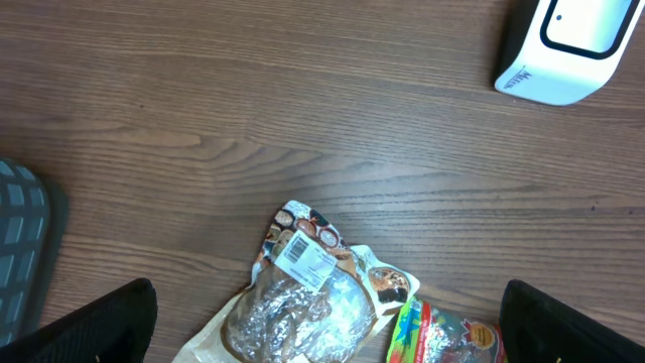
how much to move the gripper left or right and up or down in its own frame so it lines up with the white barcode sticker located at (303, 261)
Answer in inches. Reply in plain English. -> Aligning the claw with the white barcode sticker located at (303, 261) in the gripper's frame takes 0.8 inches to the left and 5.1 inches down.
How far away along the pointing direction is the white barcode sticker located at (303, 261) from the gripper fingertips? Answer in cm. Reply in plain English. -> In the gripper's forward direction, the gap from the tips to the white barcode sticker located at (303, 261) measures 17.2 centimetres.
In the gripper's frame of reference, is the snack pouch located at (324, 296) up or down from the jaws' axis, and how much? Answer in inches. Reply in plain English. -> The TCP, moving up or down in the gripper's frame to center on the snack pouch located at (324, 296), needs to go 6.1 inches down.
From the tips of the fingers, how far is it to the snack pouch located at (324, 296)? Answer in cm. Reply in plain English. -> The separation between the fingertips and the snack pouch located at (324, 296) measures 21.8 centimetres.
